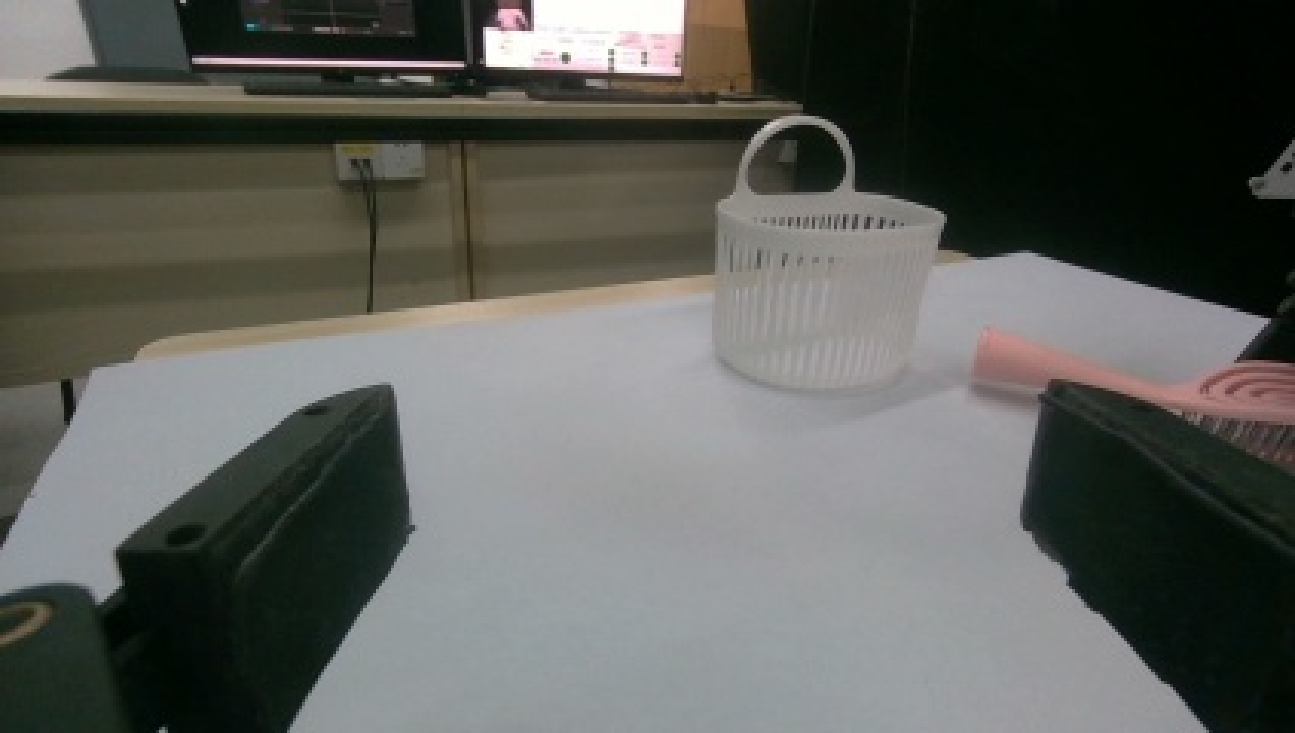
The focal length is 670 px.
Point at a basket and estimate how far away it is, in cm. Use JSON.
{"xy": [826, 255], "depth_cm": 33.4}
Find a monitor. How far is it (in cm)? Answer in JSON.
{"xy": [349, 38], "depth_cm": 154.7}
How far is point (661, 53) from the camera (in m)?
1.863
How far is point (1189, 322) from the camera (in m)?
0.517
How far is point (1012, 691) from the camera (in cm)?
20.1
